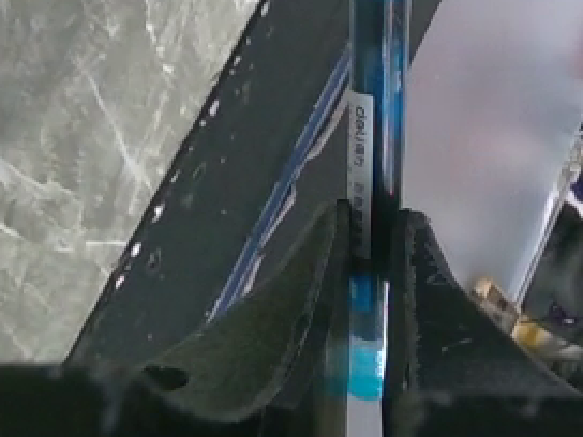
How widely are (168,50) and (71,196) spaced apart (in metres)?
0.05

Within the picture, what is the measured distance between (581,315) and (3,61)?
0.88m

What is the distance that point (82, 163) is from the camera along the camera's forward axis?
247 millimetres

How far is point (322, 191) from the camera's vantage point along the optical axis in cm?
35.7

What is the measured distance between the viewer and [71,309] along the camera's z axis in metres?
0.27

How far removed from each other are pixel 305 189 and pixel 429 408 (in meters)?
0.31

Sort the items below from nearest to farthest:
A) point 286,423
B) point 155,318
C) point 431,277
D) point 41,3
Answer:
1. point 286,423
2. point 431,277
3. point 41,3
4. point 155,318

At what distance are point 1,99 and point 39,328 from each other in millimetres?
75

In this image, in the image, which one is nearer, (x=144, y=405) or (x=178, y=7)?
(x=144, y=405)

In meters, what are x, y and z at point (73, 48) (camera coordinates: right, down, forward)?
(-0.057, -0.045, 0.228)

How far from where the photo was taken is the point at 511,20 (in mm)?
484

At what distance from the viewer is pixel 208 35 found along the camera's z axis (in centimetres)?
26.9

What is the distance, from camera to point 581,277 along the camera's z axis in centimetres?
98.9

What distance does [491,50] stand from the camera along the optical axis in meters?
0.48

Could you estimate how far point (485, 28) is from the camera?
0.46 m

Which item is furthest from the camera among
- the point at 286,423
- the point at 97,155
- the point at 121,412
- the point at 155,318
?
the point at 155,318

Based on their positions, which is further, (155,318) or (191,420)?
(155,318)

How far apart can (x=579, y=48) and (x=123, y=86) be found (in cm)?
48.8

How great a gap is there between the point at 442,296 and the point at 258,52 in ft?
0.67

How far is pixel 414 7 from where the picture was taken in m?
0.37

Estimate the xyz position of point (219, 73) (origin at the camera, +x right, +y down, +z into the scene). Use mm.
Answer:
(-23, -48, 281)

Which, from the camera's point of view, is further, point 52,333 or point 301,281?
point 52,333

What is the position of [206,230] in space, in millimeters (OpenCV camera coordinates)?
(-29, 3, 307)
